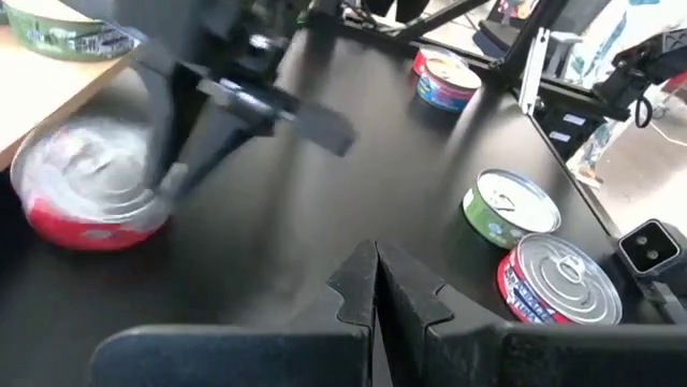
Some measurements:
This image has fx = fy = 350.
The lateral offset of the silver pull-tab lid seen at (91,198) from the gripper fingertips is 0.16 meters to the left.
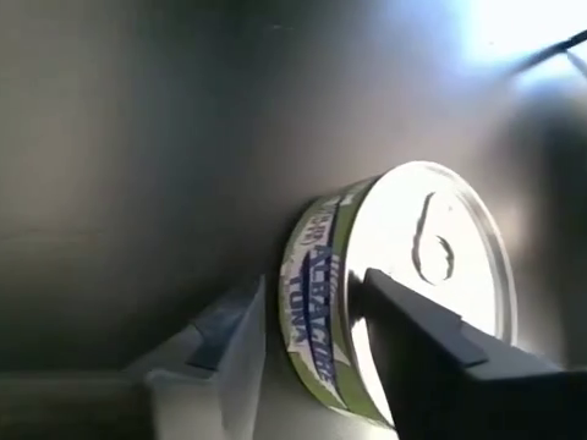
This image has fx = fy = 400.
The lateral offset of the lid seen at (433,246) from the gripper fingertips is 0.03 meters to the right.
